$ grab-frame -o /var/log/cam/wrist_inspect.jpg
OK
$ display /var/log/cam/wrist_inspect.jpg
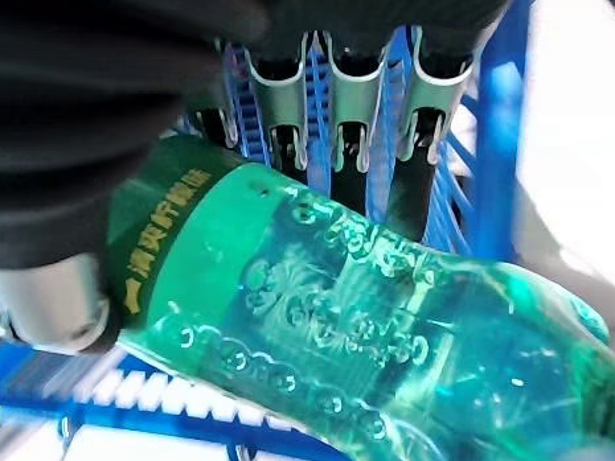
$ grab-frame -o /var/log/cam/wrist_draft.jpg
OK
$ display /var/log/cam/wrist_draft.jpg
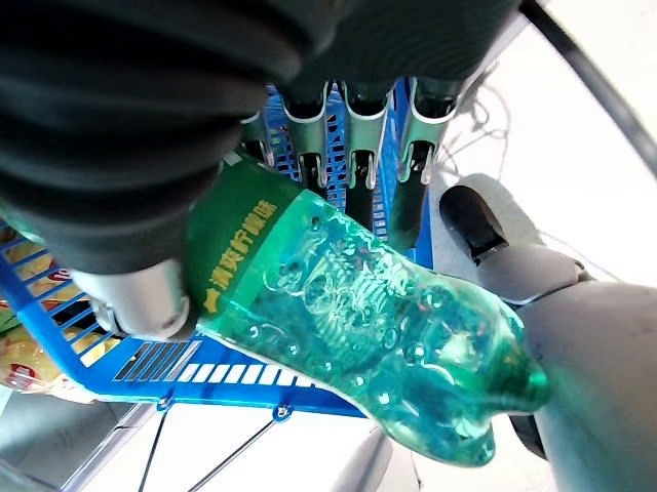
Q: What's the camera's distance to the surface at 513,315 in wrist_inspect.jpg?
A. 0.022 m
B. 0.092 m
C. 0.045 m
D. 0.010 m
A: B. 0.092 m
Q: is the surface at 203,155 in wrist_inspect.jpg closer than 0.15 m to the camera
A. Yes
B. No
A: A. Yes
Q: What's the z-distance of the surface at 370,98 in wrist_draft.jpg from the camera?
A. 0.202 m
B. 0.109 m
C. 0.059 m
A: B. 0.109 m
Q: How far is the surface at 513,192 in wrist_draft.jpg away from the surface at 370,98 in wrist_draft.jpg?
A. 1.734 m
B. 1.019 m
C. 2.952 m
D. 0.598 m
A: D. 0.598 m
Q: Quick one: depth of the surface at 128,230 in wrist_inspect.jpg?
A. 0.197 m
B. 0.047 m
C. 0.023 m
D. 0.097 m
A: D. 0.097 m
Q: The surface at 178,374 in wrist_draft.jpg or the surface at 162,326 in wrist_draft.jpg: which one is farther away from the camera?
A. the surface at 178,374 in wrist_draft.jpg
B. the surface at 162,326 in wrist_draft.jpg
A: A. the surface at 178,374 in wrist_draft.jpg
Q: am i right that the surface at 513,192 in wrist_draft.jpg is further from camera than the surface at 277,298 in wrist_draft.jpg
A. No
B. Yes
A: B. Yes
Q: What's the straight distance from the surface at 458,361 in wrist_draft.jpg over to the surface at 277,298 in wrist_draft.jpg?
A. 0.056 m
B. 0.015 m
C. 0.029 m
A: A. 0.056 m
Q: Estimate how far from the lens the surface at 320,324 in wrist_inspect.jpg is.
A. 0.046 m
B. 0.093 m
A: B. 0.093 m
